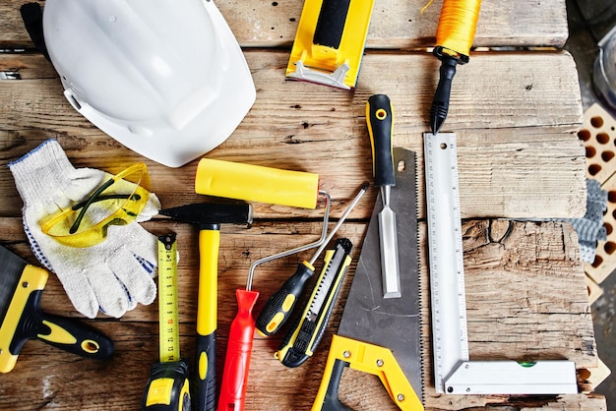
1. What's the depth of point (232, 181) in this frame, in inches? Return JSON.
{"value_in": 35.2}
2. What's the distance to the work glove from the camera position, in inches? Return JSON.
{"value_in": 35.6}
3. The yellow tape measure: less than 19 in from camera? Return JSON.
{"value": false}
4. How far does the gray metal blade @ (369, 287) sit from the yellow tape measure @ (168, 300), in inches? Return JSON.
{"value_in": 9.3}
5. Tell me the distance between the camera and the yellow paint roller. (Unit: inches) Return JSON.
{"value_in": 35.2}
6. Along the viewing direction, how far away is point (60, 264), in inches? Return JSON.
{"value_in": 35.5}
